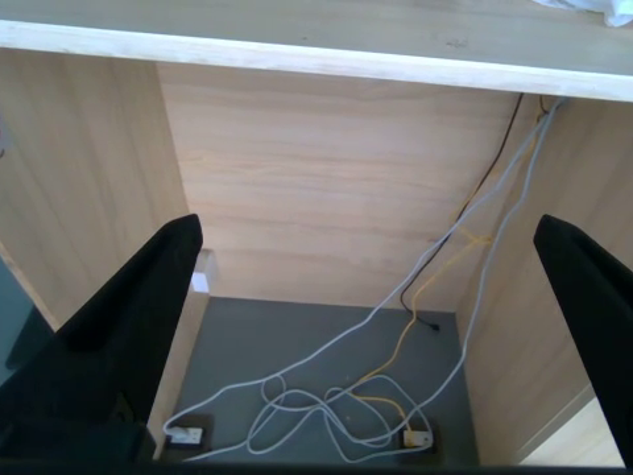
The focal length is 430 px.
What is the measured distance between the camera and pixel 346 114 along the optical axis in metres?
0.879

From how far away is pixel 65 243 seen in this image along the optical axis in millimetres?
560

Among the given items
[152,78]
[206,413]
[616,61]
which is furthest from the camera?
[206,413]

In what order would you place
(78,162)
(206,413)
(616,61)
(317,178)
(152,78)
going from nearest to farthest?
1. (616,61)
2. (78,162)
3. (152,78)
4. (317,178)
5. (206,413)

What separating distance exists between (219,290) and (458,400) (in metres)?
0.729

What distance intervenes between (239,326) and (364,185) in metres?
0.560

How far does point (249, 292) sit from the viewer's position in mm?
1311

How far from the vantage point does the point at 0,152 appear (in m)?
0.430

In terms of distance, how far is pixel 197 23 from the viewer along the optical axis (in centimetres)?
27.4

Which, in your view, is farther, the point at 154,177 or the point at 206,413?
the point at 206,413

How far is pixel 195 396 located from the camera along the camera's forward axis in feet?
3.752

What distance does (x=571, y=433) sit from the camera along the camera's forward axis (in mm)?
737

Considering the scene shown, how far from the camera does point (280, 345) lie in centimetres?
123.4

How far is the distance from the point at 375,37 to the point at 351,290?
1.040 meters

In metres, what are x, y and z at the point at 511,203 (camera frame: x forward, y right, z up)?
(0.967, 0.434, 0.073)

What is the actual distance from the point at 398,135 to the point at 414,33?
2.008 feet

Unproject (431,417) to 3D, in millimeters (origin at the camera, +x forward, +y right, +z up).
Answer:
(1114, 298, -462)

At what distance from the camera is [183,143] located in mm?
958

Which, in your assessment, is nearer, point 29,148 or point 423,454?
point 29,148

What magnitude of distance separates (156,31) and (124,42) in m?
0.019

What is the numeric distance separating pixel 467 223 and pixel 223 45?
2.946 feet

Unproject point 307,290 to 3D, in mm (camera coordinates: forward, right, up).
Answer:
(1293, -20, -159)

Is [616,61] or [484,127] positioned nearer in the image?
[616,61]
